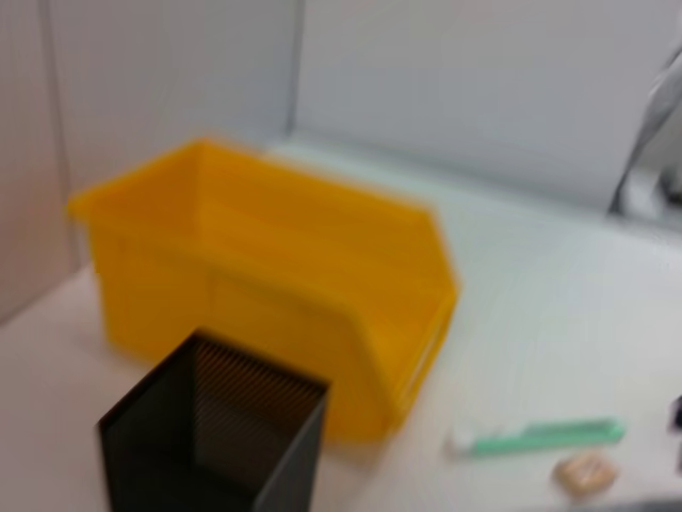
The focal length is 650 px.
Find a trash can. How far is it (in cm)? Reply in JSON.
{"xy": [268, 256], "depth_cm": 49.7}
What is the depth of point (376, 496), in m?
0.373
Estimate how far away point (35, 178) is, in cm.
43.9
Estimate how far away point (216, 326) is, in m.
0.386
